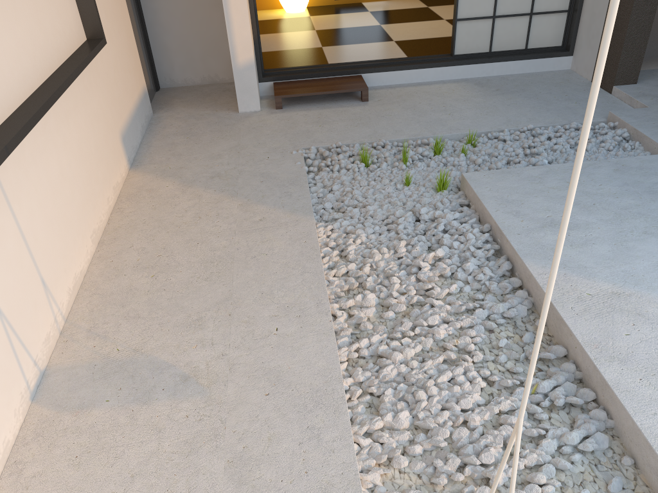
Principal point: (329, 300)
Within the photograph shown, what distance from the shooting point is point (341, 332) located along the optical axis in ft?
7.26

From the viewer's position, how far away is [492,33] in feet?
14.8

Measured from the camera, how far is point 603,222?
102 inches

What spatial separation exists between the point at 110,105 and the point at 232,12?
1.18 m

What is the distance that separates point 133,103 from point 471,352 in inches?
114

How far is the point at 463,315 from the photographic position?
7.47 ft

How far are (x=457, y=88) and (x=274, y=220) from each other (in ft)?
7.69

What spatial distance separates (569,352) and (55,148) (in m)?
2.22

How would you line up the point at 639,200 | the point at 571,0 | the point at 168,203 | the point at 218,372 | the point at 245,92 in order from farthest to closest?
1. the point at 571,0
2. the point at 245,92
3. the point at 168,203
4. the point at 639,200
5. the point at 218,372

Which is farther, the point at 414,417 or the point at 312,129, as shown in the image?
the point at 312,129

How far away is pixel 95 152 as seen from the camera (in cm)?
291

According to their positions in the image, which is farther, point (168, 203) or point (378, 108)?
point (378, 108)

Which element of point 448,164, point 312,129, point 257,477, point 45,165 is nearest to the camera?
point 257,477

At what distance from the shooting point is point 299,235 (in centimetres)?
277

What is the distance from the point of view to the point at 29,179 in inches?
84.0

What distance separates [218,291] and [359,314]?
2.02 feet

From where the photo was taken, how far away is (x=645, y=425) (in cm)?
167

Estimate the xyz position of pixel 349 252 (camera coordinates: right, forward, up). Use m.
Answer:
(0.10, 2.66, 0.22)

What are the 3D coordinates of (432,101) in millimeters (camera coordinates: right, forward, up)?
(770, 4211, 1473)

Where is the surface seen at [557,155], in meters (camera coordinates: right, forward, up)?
(1.37, 3.40, 0.87)

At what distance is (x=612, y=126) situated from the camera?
3639mm

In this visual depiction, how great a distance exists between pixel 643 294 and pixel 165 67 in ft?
13.6

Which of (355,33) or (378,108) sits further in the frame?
(355,33)
